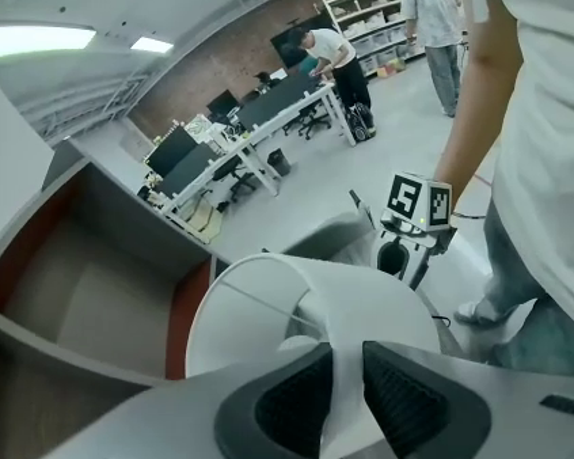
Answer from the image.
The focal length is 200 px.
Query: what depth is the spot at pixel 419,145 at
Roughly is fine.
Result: 1.83 m
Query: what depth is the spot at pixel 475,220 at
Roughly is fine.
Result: 1.02 m
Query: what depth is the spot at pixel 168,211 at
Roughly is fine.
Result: 2.62 m
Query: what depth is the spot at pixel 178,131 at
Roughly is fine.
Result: 2.12 m
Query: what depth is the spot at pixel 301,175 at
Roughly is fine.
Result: 2.73 m
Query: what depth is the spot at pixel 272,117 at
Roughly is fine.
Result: 2.13 m
